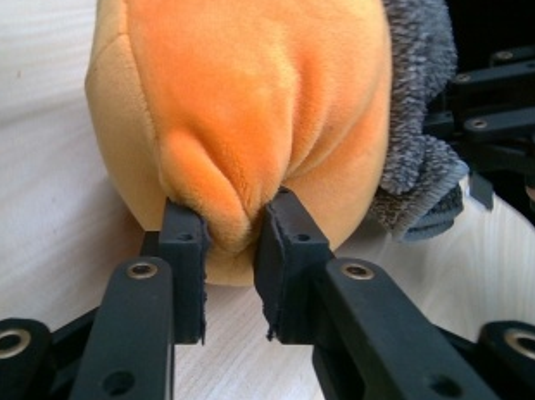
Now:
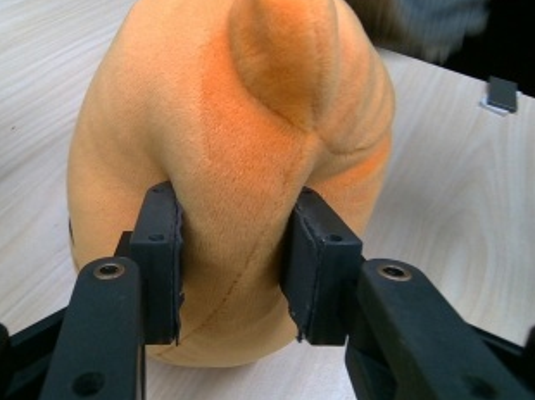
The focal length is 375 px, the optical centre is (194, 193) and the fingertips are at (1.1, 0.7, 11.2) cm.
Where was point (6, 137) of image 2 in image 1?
[9, 81]
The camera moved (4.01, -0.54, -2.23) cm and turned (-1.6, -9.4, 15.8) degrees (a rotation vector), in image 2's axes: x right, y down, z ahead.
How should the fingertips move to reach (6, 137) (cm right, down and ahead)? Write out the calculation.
Match in image 1: (9, 81)
Lens distortion: small
Without the rotation = (9, 81) rotated by (1.6, 9.4, -15.8) degrees = (56, 121)
Shift in x = 56 − 6 = 50 px
Pixels from centre = 56 − 194 = -138 px
Depth = (focal length × move right − pixels from centre × move ahead) / shift = (375 × 4.01 − (-138) × (-2.23)) / 50 = (1503.75 − 307.74) / 50 = 1196.01 / 50 = 23.9 cm
Right of the camera ≈ -12.2 cm
Down from the camera ≈ -3.6 cm
Offset = (right, down, depth) − fingertips = (-12.2, -3.6, 23.9) − (1.1, 0.7, 11.2) = (-13.3, -4.3, 12.7) cm
Is that point where the fingertips would close? no
